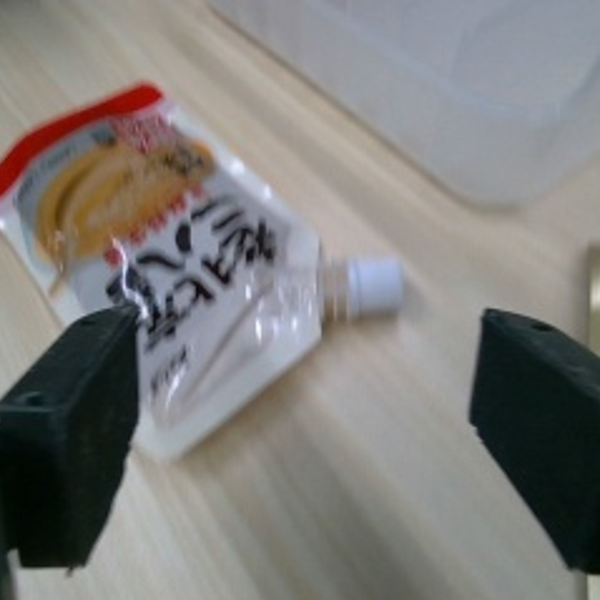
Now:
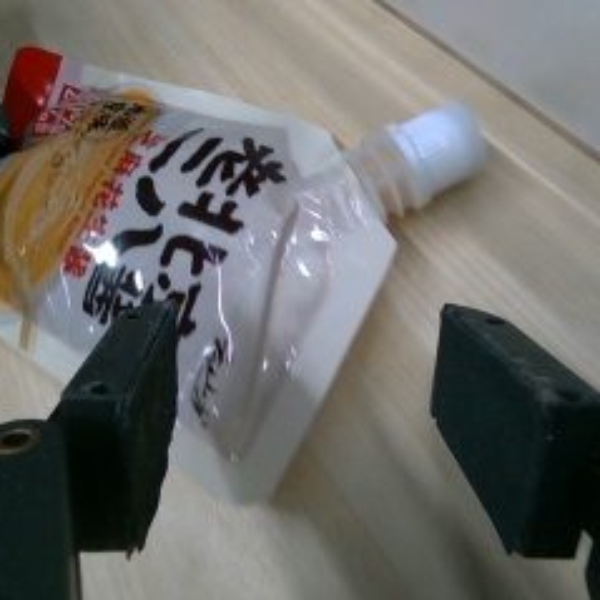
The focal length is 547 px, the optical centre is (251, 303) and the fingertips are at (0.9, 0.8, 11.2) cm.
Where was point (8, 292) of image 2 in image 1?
[55, 250]
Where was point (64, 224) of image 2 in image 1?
[115, 224]
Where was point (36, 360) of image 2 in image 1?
[57, 309]
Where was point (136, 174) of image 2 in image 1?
[180, 214]
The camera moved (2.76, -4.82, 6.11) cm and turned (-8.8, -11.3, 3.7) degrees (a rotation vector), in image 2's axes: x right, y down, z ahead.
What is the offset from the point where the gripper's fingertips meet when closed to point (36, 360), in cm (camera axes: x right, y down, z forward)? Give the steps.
Match in image 1: (57, 309)
Lens distortion: small
Corrected for the turn = (57, 309) rotated by (8.8, 11.3, -3.7) degrees = (169, 235)
Parallax in x = 169 − 36 = 133 px
Pixels from centre = 169 − 251 = -82 px
Depth = (focal length × move right − pixels from centre × move ahead) ÷ parallax = (547 × 2.76 − (-82) × 6.11) ÷ 133 = (1509.72 − (-501.02)) ÷ 133 = 2010.74 ÷ 133 = 15.1 cm
Right of the camera = (x − centre x) × depth ÷ focal length = (36 − 251) × 15.1 ÷ 547 = -5.9 cm
Down from the camera = (y − centre y) × depth ÷ focal length = (360 − 303) × 15.1 ÷ 547 = 1.6 cm
From the fingertips = (right, down, depth) − fingertips = (-5.9, 1.6, 15.1) − (0.9, 0.8, 11.2) = (-6.8, 0.8, 3.9) cm
Between the fingers? no
